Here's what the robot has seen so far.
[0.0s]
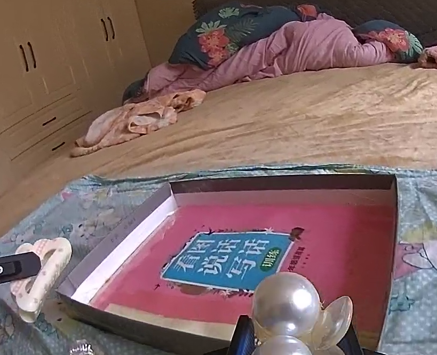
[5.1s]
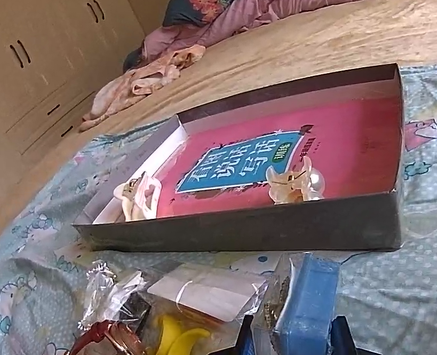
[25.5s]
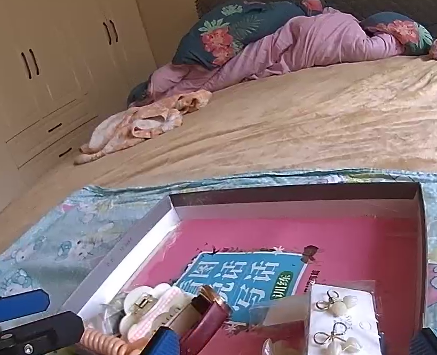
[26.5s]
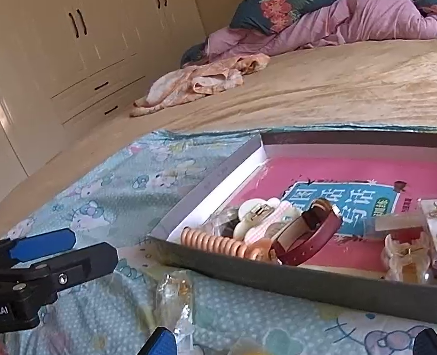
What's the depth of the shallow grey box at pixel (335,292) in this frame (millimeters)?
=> 199
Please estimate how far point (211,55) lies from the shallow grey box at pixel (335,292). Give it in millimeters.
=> 1440
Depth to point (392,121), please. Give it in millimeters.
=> 441
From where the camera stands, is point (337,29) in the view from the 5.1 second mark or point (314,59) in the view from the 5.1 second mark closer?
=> point (314,59) in the view from the 5.1 second mark
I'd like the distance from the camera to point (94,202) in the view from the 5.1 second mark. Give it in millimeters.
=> 349
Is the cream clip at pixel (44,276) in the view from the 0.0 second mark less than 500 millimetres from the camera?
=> Yes
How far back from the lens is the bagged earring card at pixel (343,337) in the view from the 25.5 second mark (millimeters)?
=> 149
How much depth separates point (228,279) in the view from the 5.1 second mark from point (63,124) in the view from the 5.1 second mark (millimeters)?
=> 2131
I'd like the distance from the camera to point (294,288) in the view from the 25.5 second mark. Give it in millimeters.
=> 243
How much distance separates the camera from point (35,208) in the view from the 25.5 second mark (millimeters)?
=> 869
